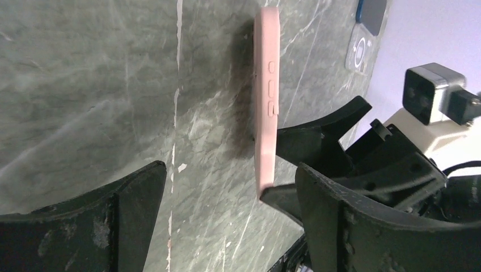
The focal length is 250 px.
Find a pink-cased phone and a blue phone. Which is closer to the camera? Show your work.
Pink-cased phone: pixel (266, 22), depth: about 15.5 cm
Blue phone: pixel (371, 13), depth: about 45.3 cm
Compare the depths: 15.5 < 45.3
Answer: pink-cased phone
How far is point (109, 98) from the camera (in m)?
0.14
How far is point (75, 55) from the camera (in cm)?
11.7
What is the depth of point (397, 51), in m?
0.62
